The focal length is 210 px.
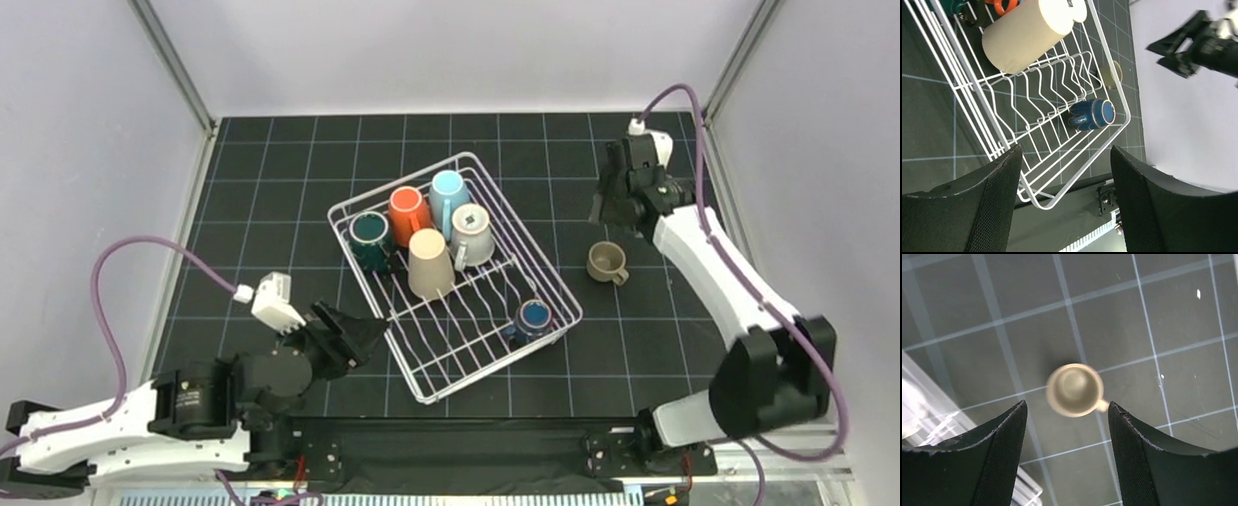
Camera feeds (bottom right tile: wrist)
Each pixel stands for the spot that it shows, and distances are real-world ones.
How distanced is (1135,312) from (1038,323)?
0.139 metres

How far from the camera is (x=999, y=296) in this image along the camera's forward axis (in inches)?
11.36

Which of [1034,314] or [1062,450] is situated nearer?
[1034,314]

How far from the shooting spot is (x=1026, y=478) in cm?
32.2

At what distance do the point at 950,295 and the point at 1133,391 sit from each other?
0.982ft

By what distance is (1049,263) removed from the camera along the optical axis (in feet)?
0.929

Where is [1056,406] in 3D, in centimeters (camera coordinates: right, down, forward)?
(-1.8, 3.4, 25.9)

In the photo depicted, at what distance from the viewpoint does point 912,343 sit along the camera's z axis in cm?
29.6

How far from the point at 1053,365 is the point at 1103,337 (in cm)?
8.3

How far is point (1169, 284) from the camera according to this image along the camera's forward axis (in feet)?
0.948

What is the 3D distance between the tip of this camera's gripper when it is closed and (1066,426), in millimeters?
175

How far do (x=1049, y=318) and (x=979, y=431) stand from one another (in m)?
0.233

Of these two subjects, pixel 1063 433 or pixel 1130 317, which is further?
pixel 1063 433

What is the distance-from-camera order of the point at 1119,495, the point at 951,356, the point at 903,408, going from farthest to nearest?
the point at 1119,495 → the point at 951,356 → the point at 903,408

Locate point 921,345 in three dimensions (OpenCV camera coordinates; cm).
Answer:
(-21.7, -5.0, 29.6)

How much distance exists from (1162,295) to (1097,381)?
0.529ft

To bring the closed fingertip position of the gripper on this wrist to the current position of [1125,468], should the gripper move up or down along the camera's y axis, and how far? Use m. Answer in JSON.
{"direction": "down", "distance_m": 0.025}

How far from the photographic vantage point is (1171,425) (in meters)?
0.318

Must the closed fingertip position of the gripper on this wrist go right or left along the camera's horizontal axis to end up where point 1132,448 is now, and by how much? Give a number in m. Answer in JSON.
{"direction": "right", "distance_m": 0.029}

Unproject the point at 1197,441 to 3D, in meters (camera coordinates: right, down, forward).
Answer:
(0.201, 0.097, 0.322)

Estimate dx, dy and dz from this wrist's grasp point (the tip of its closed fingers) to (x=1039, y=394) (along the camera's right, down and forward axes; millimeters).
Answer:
(-44, 4, 159)

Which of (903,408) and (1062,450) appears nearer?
(903,408)

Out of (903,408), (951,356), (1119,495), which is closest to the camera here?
(903,408)

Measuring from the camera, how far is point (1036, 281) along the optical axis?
286 millimetres

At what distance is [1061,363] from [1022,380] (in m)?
0.064

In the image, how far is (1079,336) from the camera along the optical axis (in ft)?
0.975

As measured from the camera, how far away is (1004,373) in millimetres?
304
